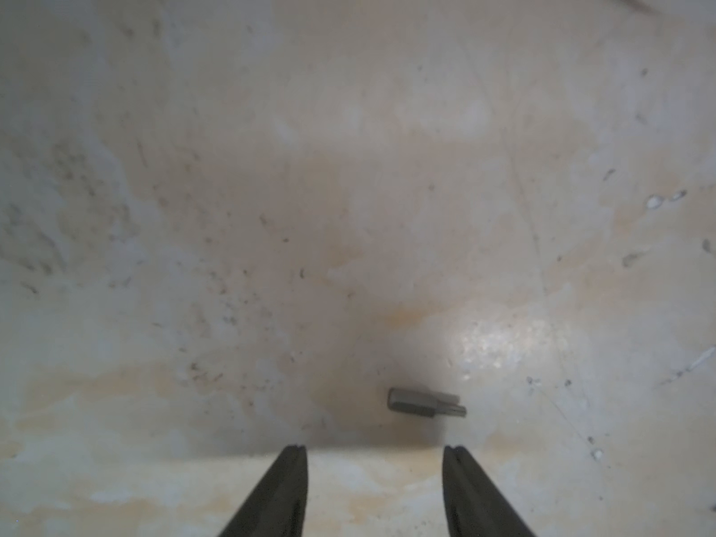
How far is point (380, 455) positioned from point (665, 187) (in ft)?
0.358

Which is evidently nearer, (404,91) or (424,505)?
(404,91)

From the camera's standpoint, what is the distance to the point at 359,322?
0.088 meters

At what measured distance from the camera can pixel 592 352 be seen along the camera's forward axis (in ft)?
0.292

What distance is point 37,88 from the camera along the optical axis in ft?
0.242

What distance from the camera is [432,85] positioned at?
0.072m

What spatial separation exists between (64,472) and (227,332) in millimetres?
81

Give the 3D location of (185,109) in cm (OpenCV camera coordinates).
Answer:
(-4.1, -3.6, 7.4)

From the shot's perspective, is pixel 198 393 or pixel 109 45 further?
pixel 198 393

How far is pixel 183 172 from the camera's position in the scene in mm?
78

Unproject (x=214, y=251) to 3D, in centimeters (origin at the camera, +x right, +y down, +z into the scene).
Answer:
(-3.9, -0.4, 8.3)

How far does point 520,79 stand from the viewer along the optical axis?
0.071 m

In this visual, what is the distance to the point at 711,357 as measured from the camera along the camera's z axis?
0.291 ft

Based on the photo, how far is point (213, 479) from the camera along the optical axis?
0.104m

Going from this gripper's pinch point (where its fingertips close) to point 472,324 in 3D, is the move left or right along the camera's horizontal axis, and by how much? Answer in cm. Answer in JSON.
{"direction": "right", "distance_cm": 3.2}

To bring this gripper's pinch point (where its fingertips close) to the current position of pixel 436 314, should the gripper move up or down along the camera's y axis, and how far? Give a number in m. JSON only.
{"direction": "up", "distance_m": 0.041}

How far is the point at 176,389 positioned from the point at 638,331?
14.1 centimetres

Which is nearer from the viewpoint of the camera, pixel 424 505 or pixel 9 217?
pixel 9 217

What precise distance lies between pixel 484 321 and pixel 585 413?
47 mm

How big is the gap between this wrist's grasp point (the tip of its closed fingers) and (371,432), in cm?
0.6

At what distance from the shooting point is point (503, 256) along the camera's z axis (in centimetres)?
8.2

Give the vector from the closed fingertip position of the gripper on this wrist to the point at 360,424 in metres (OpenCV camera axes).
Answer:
(-0.001, -0.006, 0.004)

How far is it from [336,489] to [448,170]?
0.344 feet

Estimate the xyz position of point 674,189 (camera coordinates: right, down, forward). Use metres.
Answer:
(0.082, -0.019, 0.077)

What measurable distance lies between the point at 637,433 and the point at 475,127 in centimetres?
10.8
